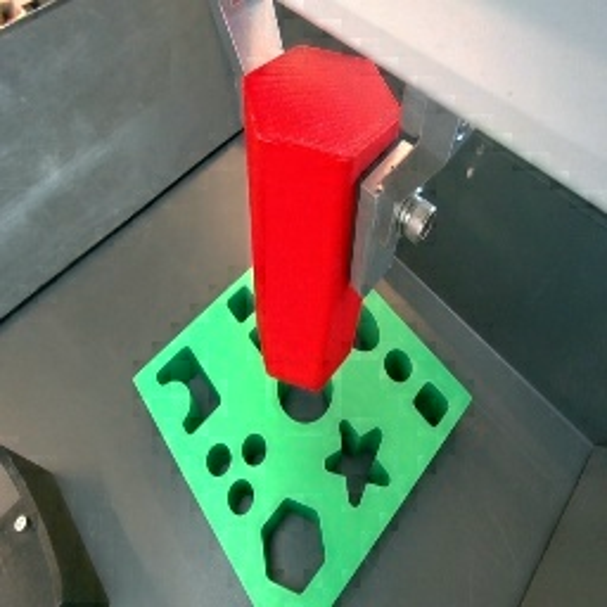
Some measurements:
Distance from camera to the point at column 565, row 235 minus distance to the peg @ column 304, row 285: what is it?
around 16.7 cm
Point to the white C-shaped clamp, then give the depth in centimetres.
no white C-shaped clamp in view
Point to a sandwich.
no sandwich in view
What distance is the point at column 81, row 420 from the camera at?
around 39.1 cm
